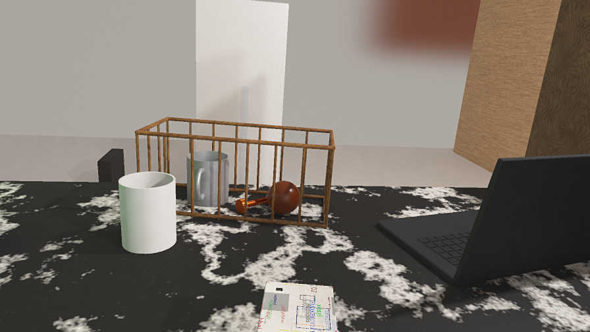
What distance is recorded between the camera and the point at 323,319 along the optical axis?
383mm

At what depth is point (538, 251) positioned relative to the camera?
630 millimetres

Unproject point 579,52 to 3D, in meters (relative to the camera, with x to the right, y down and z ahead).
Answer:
(0.644, -0.257, 0.913)

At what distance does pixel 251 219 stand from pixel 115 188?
0.340 m

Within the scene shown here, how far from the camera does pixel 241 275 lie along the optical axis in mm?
588

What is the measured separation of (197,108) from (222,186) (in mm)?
1771

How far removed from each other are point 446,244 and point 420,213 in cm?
17.1

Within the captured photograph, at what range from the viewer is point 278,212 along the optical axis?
0.793m

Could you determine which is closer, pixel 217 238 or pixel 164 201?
pixel 164 201

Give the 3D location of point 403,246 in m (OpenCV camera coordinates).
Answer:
(0.189, 0.141, 0.704)

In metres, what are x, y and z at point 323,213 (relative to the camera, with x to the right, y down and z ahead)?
(0.058, 0.095, 0.814)

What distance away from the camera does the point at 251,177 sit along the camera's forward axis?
8.763 feet

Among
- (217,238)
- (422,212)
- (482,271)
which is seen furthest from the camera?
(422,212)

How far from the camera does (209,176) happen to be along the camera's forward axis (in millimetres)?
802

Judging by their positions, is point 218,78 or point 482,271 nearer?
point 482,271

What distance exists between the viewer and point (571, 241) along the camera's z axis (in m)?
0.652

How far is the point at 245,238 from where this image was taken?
0.700 meters

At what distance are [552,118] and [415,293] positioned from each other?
68.6 cm

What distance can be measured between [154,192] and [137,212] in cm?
4.0

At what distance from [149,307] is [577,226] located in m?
0.648

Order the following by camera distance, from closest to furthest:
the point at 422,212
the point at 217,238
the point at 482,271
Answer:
the point at 482,271, the point at 217,238, the point at 422,212

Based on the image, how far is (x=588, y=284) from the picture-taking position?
62.7 centimetres
